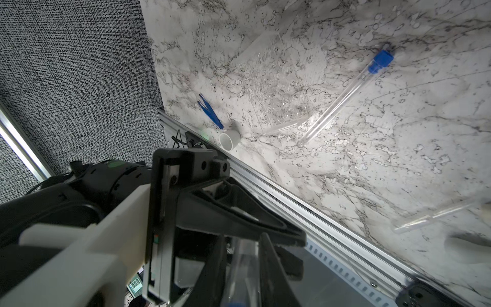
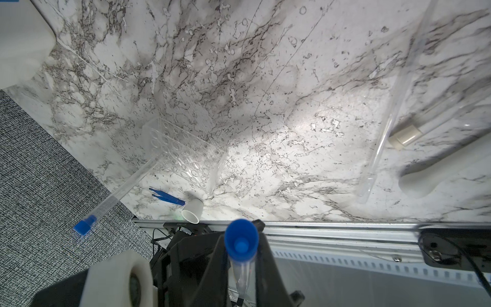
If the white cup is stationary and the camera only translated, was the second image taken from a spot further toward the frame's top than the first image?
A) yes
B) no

A

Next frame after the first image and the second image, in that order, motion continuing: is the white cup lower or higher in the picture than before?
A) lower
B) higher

A

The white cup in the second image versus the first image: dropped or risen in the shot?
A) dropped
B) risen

A

